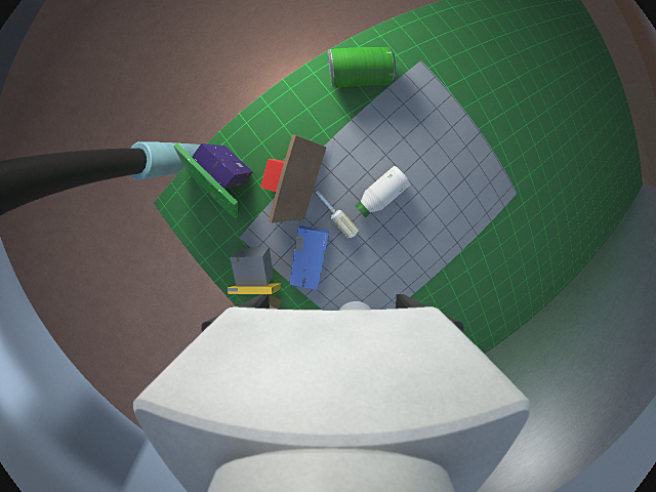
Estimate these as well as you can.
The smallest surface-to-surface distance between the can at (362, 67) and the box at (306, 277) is 27cm.
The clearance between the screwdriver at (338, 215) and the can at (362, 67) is 19cm.
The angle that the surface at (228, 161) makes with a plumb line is 1 degree.
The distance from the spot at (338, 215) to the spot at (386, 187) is 10cm.
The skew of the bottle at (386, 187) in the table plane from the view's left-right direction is 43 degrees.
